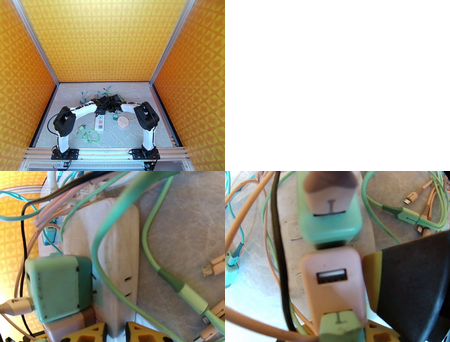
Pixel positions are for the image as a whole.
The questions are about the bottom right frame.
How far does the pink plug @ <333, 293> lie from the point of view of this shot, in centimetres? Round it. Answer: 6
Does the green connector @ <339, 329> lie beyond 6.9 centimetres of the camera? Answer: no
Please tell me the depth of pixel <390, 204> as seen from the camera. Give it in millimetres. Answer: 120
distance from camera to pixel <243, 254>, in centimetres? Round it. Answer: 14
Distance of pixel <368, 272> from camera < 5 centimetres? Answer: no
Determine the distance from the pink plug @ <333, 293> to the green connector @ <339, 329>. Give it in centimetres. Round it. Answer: 2
